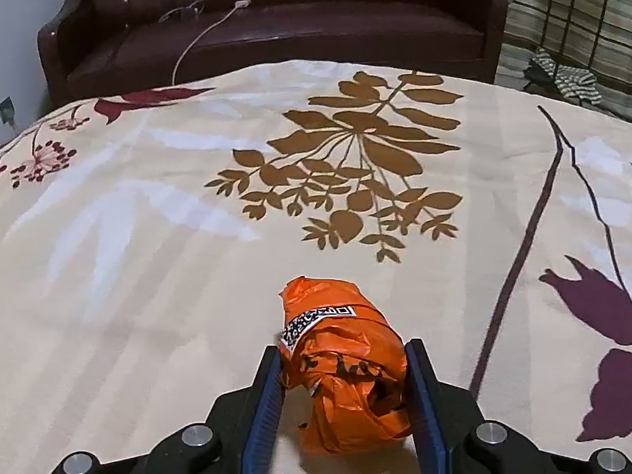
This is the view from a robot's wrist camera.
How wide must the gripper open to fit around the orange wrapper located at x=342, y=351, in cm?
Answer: 3 centimetres.
